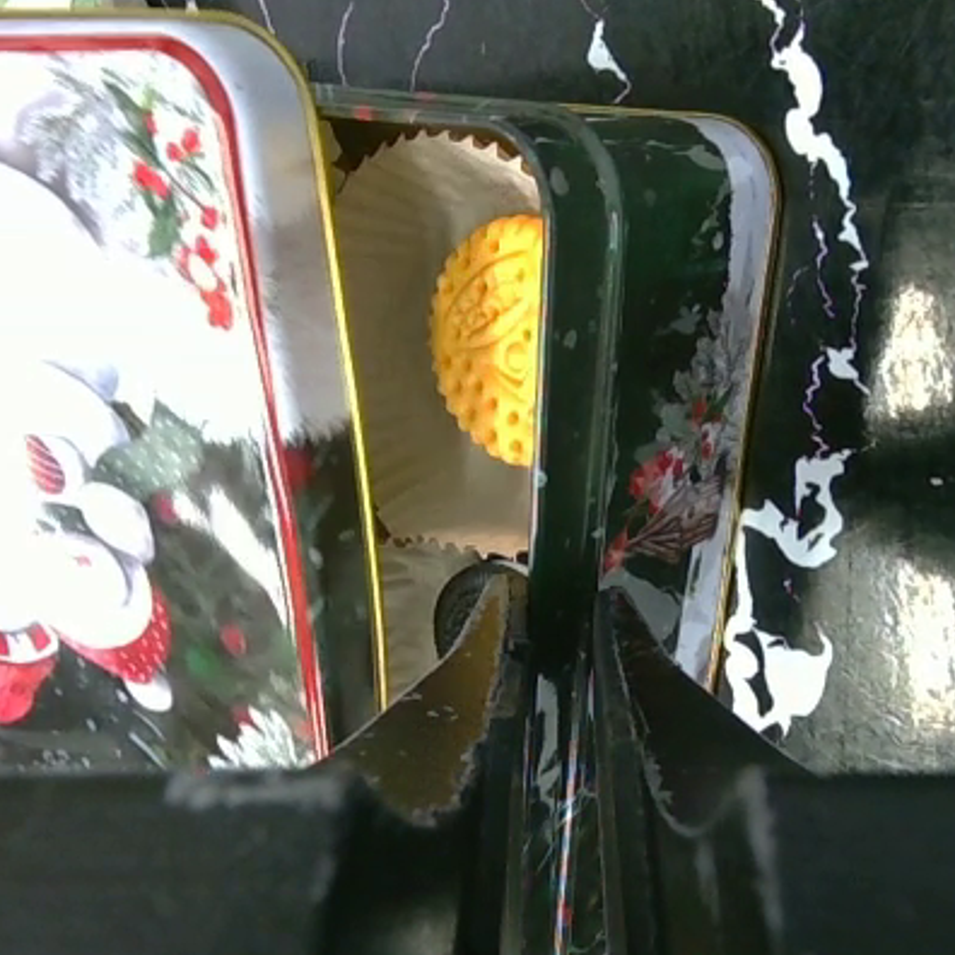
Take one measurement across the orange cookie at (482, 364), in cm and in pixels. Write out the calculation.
True size ≈ 4.1 cm
Opposite edges: (479, 445), (490, 223)
Size in the image = √((490 - 479)² + (445 - 223)²) = 222 px
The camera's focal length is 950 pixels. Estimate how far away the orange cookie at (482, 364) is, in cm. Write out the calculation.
Depth = focal length · true size / size in the image = 950 · 4.1 / 222 = 17.5 cm
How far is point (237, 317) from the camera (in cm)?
14.1
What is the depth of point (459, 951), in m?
0.061
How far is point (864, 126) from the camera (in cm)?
14.2
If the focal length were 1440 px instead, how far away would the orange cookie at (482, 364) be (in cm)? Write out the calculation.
Depth = focal length · true size / size in the image = 1440 · 4.1 / 222 = 26.6 cm
